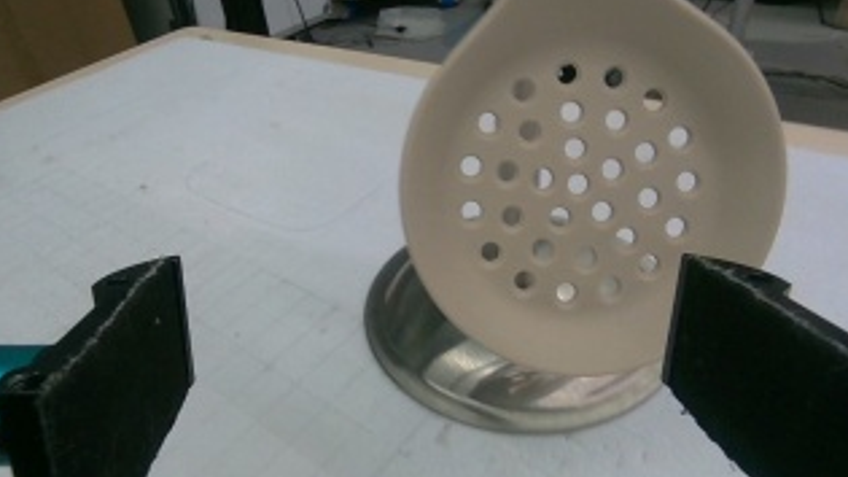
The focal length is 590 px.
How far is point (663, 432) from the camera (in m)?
0.213
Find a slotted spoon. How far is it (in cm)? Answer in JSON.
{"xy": [593, 160], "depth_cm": 20.5}
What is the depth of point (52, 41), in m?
1.772
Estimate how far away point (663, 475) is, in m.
0.200
